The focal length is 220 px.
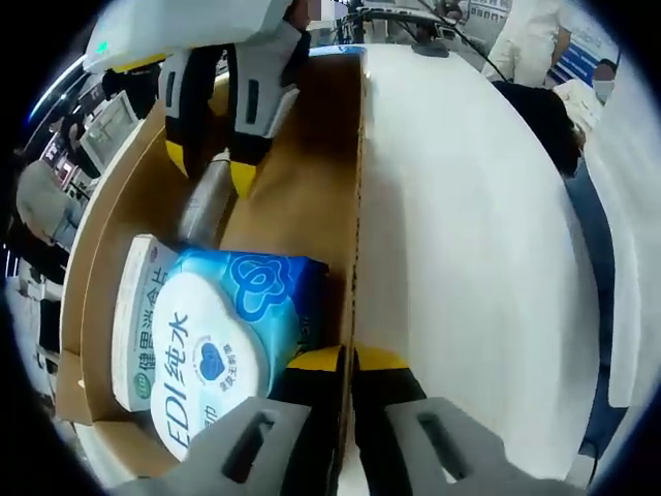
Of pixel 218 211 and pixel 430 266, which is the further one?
pixel 218 211

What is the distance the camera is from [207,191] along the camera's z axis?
0.15m

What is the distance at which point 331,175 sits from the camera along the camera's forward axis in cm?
17.7

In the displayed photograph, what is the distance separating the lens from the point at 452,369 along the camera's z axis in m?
0.11

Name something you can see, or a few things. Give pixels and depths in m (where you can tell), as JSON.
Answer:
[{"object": "silver bottle", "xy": [207, 202], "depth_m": 0.149}, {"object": "blue soft wipes pack", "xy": [243, 315], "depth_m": 0.084}, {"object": "white table", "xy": [465, 258], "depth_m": 0.140}, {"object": "open cardboard shoe box", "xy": [119, 207]}, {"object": "white carton", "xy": [132, 310]}]

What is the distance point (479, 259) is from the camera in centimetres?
13.8

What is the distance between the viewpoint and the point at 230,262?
0.322 ft

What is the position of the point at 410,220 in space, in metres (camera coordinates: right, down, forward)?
(0.051, -0.022, 0.156)

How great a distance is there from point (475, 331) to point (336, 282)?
3.99 inches

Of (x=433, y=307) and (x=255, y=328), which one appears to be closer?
(x=255, y=328)

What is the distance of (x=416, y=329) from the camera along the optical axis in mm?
126

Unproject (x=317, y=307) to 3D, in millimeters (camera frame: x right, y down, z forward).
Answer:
(-13, 29, 107)

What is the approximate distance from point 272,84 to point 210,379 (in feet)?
0.45

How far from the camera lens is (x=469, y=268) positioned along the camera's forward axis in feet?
0.45

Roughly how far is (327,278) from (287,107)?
0.11 meters

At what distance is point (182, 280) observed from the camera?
0.280 feet

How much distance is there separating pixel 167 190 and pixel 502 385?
0.29 meters
